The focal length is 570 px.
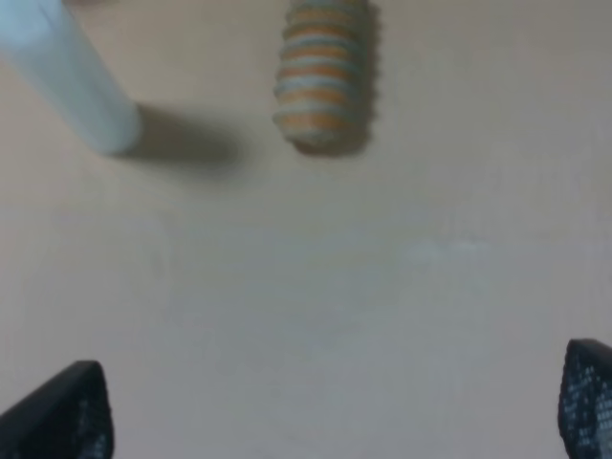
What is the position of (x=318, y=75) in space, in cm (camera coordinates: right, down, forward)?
(1.1, -11.3, 41.6)

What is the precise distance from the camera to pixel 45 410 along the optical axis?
3.83 inches

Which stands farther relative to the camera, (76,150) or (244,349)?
(76,150)

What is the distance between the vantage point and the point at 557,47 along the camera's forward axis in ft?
1.512

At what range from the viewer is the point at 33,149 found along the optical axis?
45.8 centimetres

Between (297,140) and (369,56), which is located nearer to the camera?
(297,140)

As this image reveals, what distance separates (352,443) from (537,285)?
16.5 centimetres

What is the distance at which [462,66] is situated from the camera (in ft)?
1.510

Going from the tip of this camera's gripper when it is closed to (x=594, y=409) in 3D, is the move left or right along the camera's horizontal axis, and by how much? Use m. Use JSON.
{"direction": "right", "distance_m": 0.050}

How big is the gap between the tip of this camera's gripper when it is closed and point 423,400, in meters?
0.279

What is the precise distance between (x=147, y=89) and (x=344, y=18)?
16.8cm

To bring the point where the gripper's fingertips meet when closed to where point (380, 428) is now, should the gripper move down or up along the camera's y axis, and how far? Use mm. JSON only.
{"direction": "down", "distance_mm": 96}

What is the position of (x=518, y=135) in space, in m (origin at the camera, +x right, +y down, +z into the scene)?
(0.162, -0.073, 0.437)

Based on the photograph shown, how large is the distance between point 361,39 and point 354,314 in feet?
0.685

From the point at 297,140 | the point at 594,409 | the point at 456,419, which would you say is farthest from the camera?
the point at 297,140

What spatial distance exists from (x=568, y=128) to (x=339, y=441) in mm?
283

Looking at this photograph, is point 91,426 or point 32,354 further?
point 32,354

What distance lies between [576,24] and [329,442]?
375 mm

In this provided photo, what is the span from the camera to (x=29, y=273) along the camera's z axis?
425 mm

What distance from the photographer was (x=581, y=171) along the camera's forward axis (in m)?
0.424

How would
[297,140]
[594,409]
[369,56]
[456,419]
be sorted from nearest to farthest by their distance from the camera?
[594,409]
[456,419]
[297,140]
[369,56]

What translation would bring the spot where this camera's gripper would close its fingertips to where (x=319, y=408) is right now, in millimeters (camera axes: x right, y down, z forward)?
(6, 85, 260)

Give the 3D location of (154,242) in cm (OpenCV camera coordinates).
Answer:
(-11.0, 0.7, 42.7)

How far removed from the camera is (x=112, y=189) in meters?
0.443

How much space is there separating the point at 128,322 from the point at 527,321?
0.274 metres

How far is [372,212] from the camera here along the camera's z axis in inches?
16.68

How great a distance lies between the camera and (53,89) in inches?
14.34
